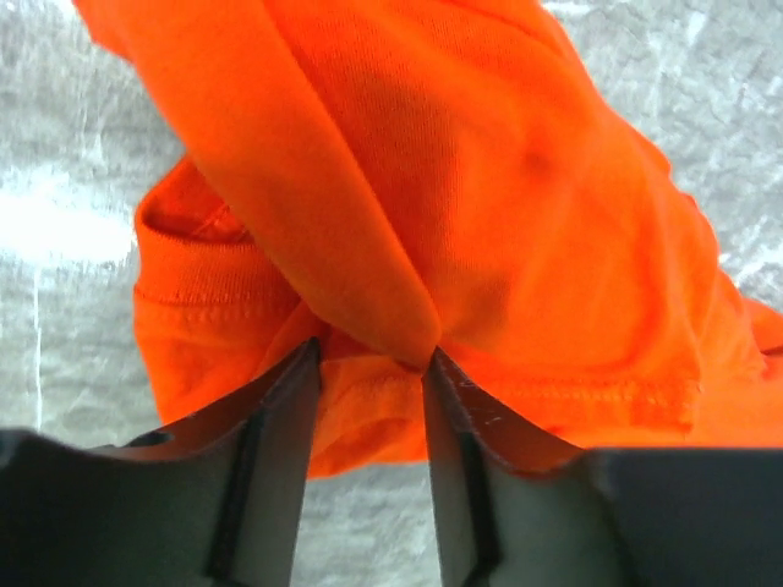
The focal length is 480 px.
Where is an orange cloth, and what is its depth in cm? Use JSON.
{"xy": [428, 171], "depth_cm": 12.4}
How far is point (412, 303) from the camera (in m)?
0.133
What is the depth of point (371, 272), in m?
0.127
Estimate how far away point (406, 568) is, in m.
0.230
